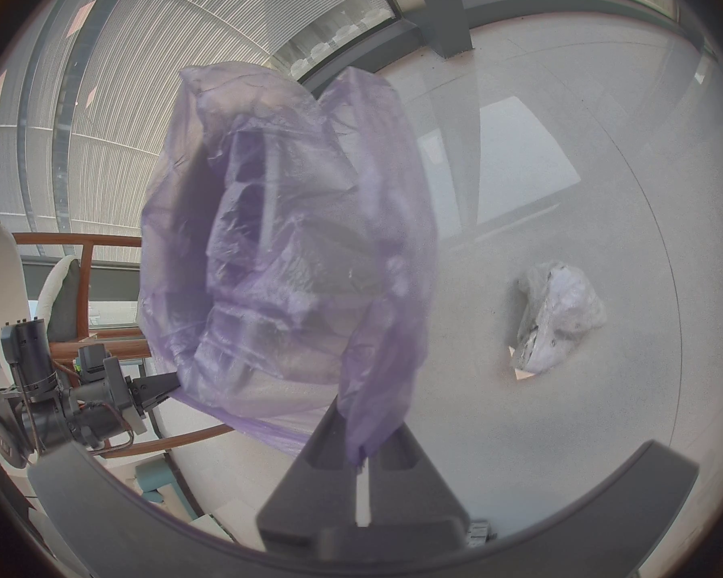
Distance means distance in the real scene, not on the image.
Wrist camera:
<question>Can you measure point <433, 338> to point <441, 235>?</question>
<answer>That's roughly 13.6 centimetres.</answer>
<question>Please give distance of point <418, 143> from point <537, 264>.</question>
<answer>Roughly 23.8 centimetres in a straight line.</answer>
<question>Now determine: point <537, 264> or point <418, 143>, which is farther from the camera?</question>
<answer>Point <418, 143> is the farther one.</answer>
<question>What distance is point <433, 338> from the camera at?</question>
<answer>Somewhere near 26.5 centimetres.</answer>
<question>Estimate how far from the lens point <441, 235> is.</question>
<answer>26.1 centimetres.</answer>
